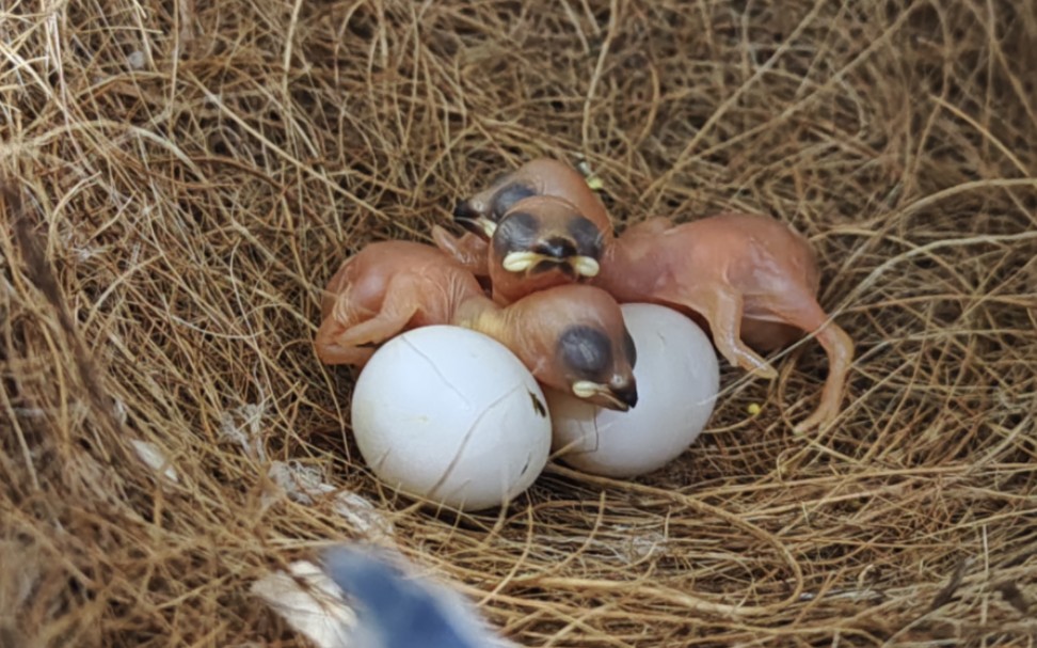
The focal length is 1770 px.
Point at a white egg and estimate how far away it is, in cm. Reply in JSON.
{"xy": [450, 417], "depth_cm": 12.4}
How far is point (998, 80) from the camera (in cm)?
15.8
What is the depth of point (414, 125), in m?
0.157
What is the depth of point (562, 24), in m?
0.167
